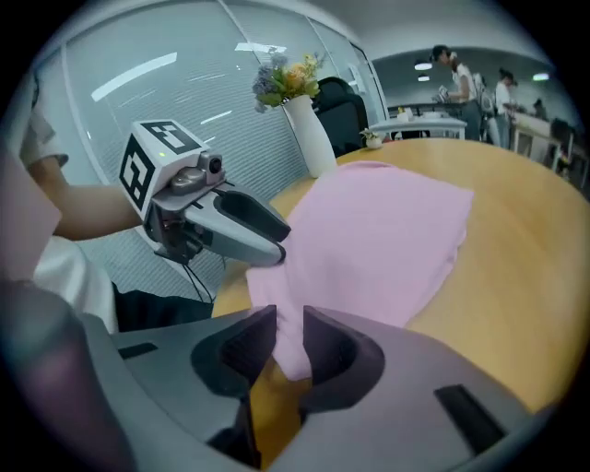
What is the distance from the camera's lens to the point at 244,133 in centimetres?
66.4

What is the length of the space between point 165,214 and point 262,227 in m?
0.108

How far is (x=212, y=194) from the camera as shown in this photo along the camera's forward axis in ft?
0.422

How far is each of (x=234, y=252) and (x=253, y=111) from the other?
3.122 feet

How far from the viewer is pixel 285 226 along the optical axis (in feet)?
0.545

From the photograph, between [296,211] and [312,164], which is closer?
[296,211]

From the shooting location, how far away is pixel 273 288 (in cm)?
12.9

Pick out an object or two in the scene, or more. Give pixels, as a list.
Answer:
- cloth [378,241]

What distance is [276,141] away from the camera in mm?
796

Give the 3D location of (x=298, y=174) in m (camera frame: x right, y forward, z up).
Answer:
(0.047, 0.979, 0.473)

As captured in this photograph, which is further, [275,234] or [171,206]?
[275,234]

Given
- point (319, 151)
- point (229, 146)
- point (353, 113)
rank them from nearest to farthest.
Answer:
point (319, 151)
point (353, 113)
point (229, 146)

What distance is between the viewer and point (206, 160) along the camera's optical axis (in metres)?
0.116

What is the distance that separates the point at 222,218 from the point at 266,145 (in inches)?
34.24

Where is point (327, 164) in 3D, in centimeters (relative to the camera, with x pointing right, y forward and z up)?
(10.7, 37.9, 22.0)

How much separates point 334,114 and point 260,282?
2.899 feet

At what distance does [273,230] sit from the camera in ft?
0.561

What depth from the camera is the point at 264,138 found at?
0.743 metres
